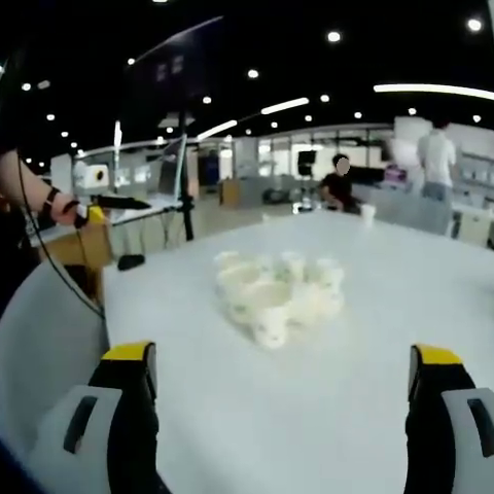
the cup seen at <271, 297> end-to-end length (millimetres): 105
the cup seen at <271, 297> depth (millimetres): 351
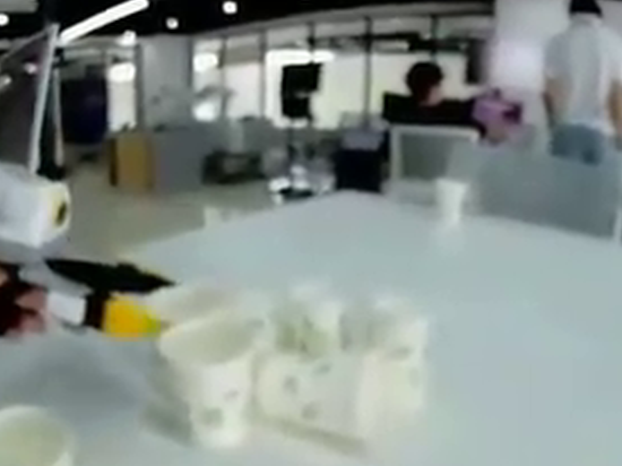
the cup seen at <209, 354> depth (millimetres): 347
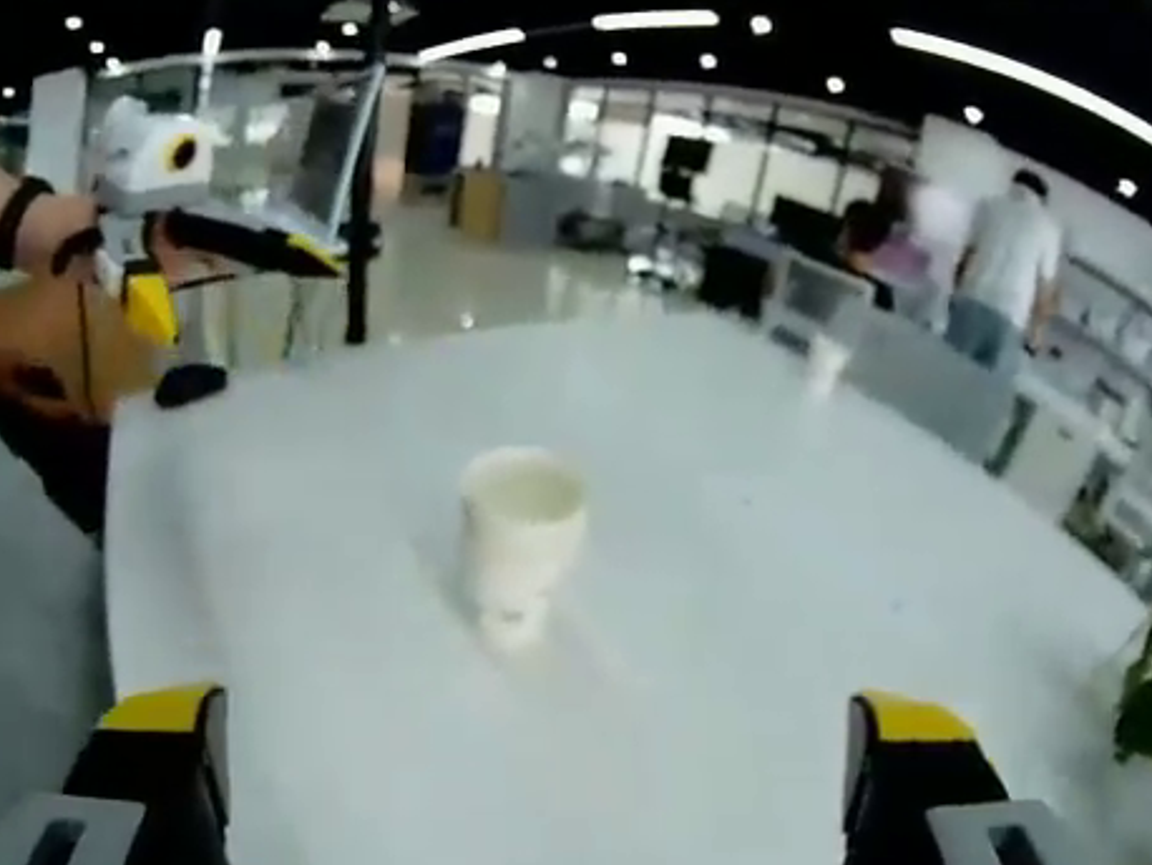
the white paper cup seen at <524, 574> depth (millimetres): 313
